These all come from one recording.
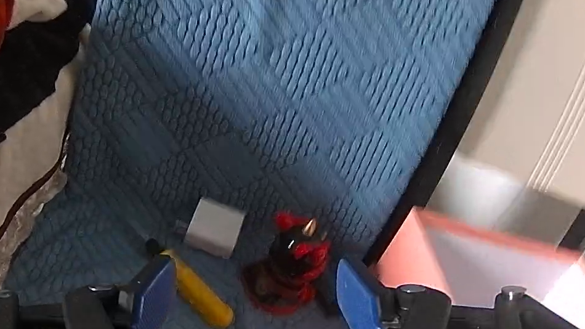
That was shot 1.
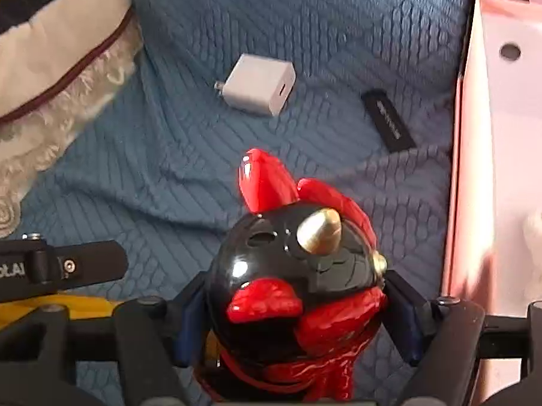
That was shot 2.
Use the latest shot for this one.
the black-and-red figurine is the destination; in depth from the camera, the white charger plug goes closer
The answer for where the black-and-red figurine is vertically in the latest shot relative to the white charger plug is down.
